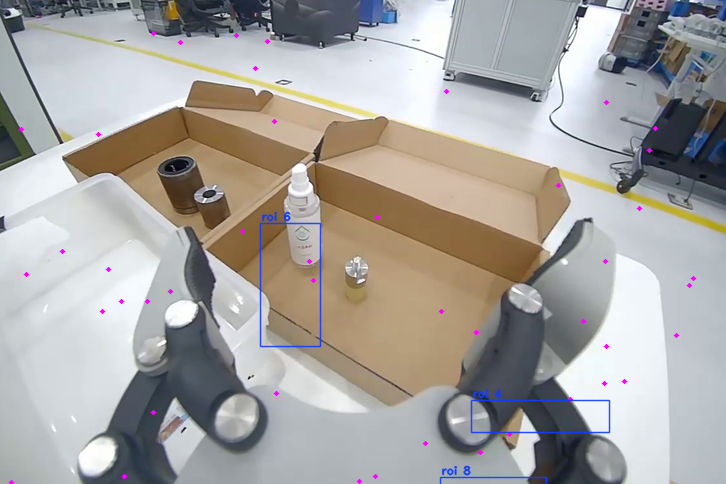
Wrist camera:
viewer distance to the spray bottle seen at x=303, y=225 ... 35 cm
